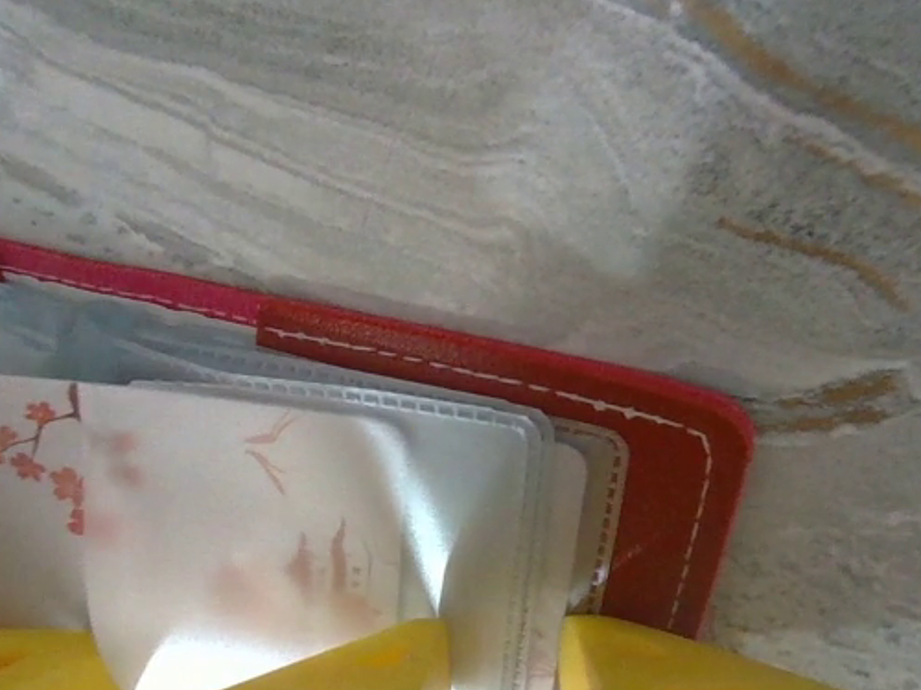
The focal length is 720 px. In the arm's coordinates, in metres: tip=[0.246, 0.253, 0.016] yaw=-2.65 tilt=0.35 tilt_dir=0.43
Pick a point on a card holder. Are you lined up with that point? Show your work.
Card holder: pixel (651, 468)
Going straight down, the gripper lands at: (513, 648)
Error right in the picture ≈ 0.015 m
Error up in the picture ≈ 0.028 m
Picture right, in the arm's axes = (cos(yaw), sin(yaw)) = (cos(-2.65), sin(-2.65)) = (-0.882, -0.472)
Picture up, in the arm's axes = (-sin(yaw), cos(yaw)) = (0.472, -0.882)
Move = error right × picture right + error up × picture up = 0.015 × (-0.882, -0.472) + 0.028 × (0.472, -0.882) = (0.000, -0.032) m
Goal = tip + move = (0.246, 0.253) + (0.000, -0.032) = (0.246, 0.221) m
Length of the move = √(0.000² + (-0.032)²) = 0.032 m
Lined up (within 0.02 m)? 0.032 ≥ 0.02, so no
